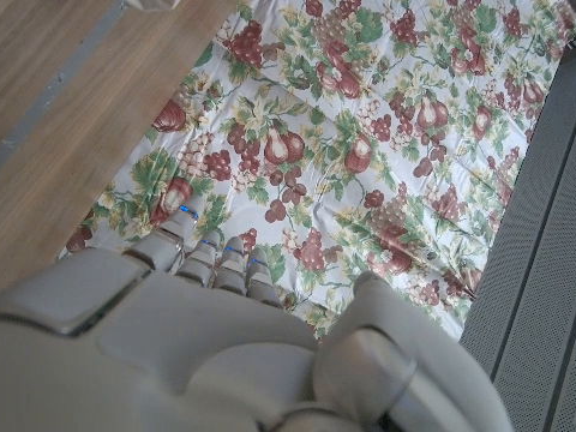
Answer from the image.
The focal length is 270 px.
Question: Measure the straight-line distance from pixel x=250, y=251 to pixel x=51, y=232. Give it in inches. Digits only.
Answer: 12.0

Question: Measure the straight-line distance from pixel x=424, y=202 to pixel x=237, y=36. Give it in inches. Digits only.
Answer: 22.2

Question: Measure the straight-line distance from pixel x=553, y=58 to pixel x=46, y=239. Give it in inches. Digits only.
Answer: 54.9

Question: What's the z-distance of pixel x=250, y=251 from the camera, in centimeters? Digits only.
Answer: 50.9

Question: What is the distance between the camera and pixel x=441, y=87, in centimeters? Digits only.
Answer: 72.1

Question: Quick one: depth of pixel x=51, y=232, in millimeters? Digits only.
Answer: 344

